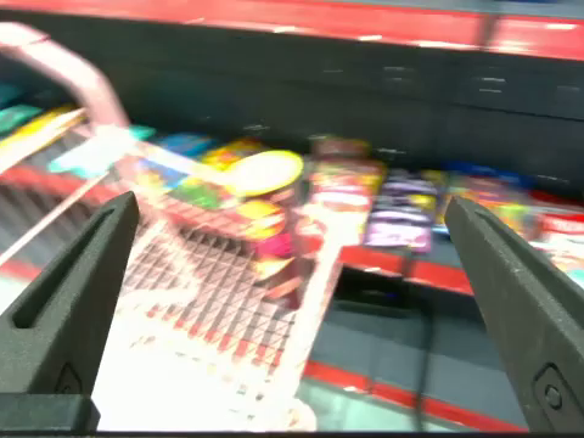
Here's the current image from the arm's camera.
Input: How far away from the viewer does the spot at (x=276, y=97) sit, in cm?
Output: 94.8 centimeters
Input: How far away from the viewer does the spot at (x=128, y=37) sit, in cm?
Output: 94.3 centimeters
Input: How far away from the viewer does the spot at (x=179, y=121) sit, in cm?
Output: 107.0 centimeters
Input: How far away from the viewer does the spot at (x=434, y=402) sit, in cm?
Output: 98.0 centimeters
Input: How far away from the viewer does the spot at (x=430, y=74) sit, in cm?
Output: 82.5 centimeters
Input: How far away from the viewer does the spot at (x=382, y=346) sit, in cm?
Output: 106.7 centimeters
